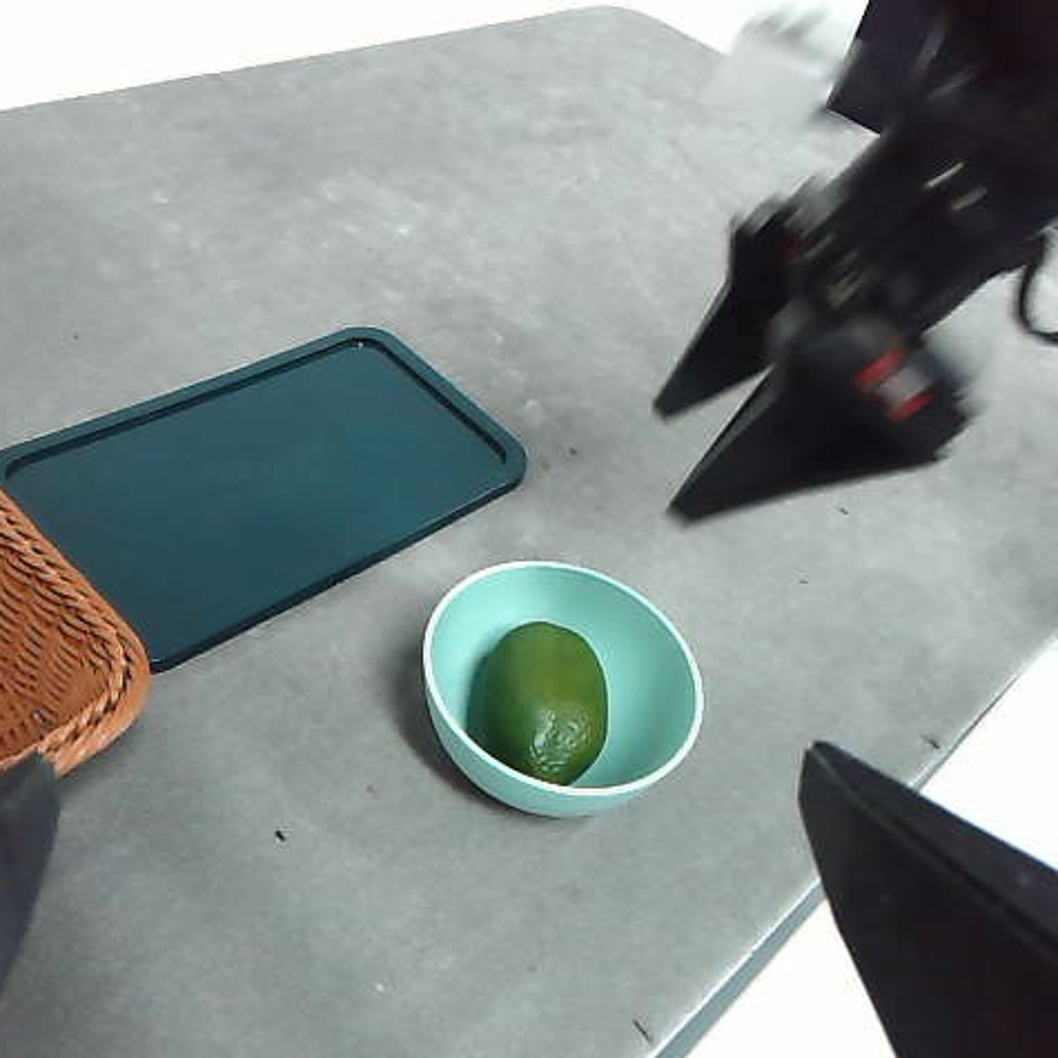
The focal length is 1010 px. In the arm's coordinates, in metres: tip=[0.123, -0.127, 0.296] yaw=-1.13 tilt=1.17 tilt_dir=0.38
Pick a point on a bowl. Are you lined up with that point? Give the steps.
Bowl: at (662, 669)
Spot straight below the gripper: below the picture
Error right in the picture ≈ 0.132 m
Error up in the picture ≈ 0.217 m
Picture right, in the arm's axes = (cos(yaw), sin(yaw)) = (cos(-1.13), sin(-1.13)) = (0.427, -0.904)
Picture up, in the arm's axes = (-sin(yaw), cos(yaw)) = (0.904, 0.427)
Move = error right * picture right + error up * picture up = 0.132 * (0.427, -0.904) + 0.217 * (0.904, 0.427) = (0.253, -0.027) m
Target = tip + move = (0.123, -0.127) + (0.253, -0.027) = (0.376, -0.154) m
Length of the move = sqrt(0.253^2 + (-0.027)^2) = 0.254 m
Lined up (within 0.02 m)? 0.254 >= 0.02, so no
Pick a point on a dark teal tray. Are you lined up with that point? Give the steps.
Dark teal tray: at (263, 475)
Spot straight below the gripper: below the picture
Error right in the picture ≈ -0.060 m
Error up in the picture ≈ 0.355 m
Picture right, in the arm's axes = (cos(yaw), sin(yaw)) = (cos(-1.13), sin(-1.13)) = (0.427, -0.904)
Picture up, in the arm's axes = (-sin(yaw), cos(yaw)) = (0.904, 0.427)
Move = error right * picture right + error up * picture up = -0.060 * (0.427, -0.904) + 0.355 * (0.904, 0.427) = (0.295, 0.206) m
Target = tip + move = (0.123, -0.127) + (0.295, 0.206) = (0.418, 0.079) m
Length of the move = sqrt(0.295^2 + 0.206^2) = 0.360 m
Lined up (within 0.02 m)? 0.360 >= 0.02, so no
